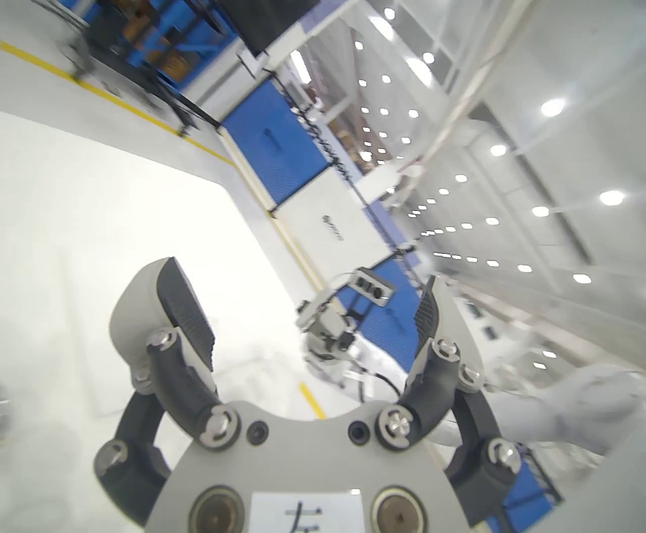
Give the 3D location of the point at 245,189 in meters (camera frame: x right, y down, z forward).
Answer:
(-0.907, -1.026, 3.183)

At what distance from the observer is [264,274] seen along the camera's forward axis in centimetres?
67.9

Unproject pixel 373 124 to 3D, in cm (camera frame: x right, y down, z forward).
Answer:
(149.7, -355.6, 595.2)

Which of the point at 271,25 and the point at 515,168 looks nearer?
the point at 271,25

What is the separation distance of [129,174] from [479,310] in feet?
23.574

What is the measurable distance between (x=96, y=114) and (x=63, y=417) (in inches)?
80.13

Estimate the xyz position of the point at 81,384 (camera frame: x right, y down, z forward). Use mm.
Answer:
(-224, 113, 216)

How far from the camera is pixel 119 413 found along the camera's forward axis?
231mm

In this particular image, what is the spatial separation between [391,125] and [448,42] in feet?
6.458

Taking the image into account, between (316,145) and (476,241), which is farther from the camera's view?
(476,241)

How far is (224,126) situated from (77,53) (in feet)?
6.618

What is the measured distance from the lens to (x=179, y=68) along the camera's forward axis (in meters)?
2.625

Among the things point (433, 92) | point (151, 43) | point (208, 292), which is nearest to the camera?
point (208, 292)

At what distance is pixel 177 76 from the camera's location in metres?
2.693

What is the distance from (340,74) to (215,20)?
4026 mm

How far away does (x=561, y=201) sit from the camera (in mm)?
4343

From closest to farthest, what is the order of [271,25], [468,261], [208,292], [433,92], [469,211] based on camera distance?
[208,292] → [271,25] → [433,92] → [469,211] → [468,261]

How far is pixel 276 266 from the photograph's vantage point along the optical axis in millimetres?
2647

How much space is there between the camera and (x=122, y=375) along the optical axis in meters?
0.252

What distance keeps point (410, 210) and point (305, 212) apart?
4149mm

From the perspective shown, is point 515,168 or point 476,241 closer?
point 515,168

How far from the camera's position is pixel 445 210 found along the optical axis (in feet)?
20.233

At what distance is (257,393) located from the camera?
41.9cm
